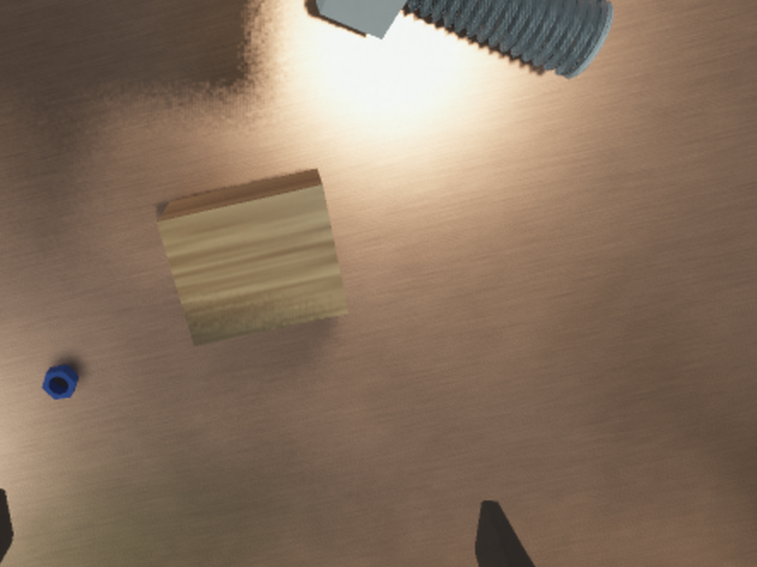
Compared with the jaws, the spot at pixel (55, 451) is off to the left.
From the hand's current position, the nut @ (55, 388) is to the left.
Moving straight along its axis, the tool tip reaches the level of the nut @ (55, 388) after 4.0in.
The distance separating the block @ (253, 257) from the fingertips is 3.4in.
